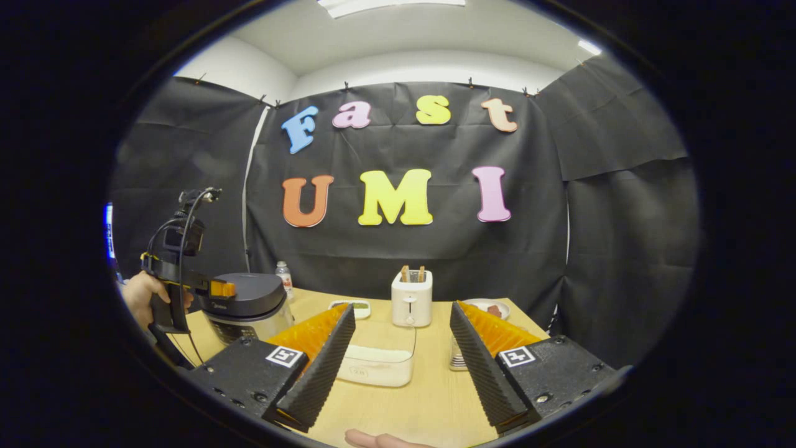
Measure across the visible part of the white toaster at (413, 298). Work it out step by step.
Physical size ≈ 12.0 cm
Edge pixels: (391, 297), (431, 299)
Size in the image = √((431 - 391)² + (299 - 297)²) = 40 px
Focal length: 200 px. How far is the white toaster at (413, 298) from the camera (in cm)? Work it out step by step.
Distance from the camera = focal length × physical size / size in the image = 200 × 12.0 / 40 = 60.0 cm
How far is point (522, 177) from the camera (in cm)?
83.4
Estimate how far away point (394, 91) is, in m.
0.94
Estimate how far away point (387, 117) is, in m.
0.96
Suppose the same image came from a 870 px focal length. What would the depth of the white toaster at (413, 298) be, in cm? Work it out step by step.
Distance from the camera = focal length × physical size / size in the image = 870 × 12.0 / 40 = 261.0 cm
